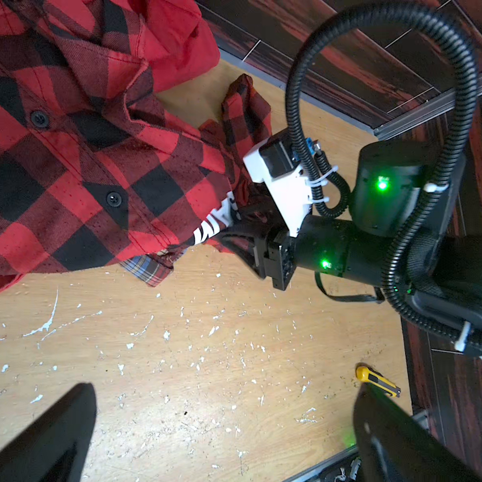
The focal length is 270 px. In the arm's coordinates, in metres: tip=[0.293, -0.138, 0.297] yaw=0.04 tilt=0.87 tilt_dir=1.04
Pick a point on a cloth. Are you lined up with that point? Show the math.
Cloth: at (9, 158)
Going straight down, the gripper lands at: (87, 337)
Offset right in the picture: about -0.086 m
Offset up in the picture: about 0.136 m
Picture right, in the arm's axes = (cos(yaw), sin(yaw)) = (cos(0.04), sin(0.04)) = (0.999, 0.040)
Picture up, in the arm's axes = (-sin(yaw), cos(yaw)) = (-0.040, 0.999)
Move = offset right * picture right + offset up * picture up = -0.086 * (0.999, 0.040) + 0.136 * (-0.040, 0.999) = (-0.091, 0.132) m
Target = tip + move = (0.293, -0.138) + (-0.091, 0.132) = (0.202, -0.006) m
Length of the move = sqrt((-0.091)^2 + 0.132^2) = 0.160 m
Lined up (within 0.02 m)? 0.160 >= 0.02, so no
